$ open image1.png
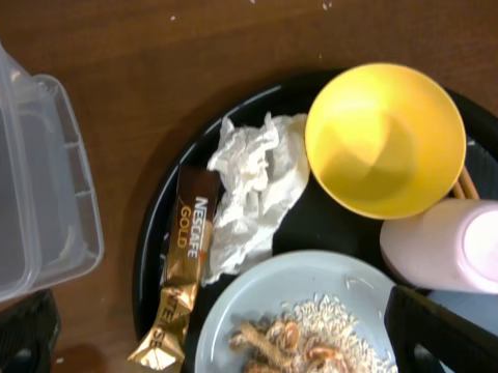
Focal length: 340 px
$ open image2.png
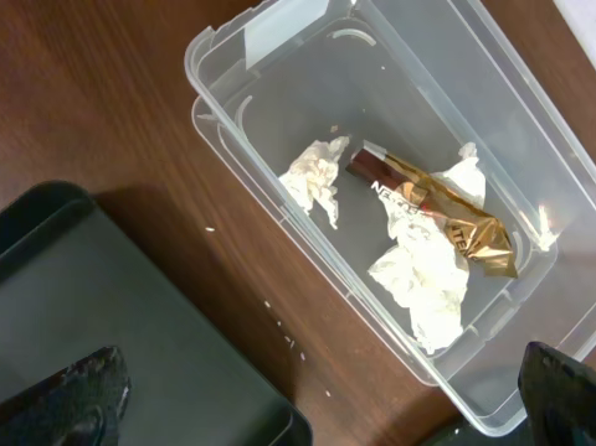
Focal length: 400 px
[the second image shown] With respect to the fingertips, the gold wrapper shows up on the right side of the frame.
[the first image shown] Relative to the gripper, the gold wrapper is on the left.
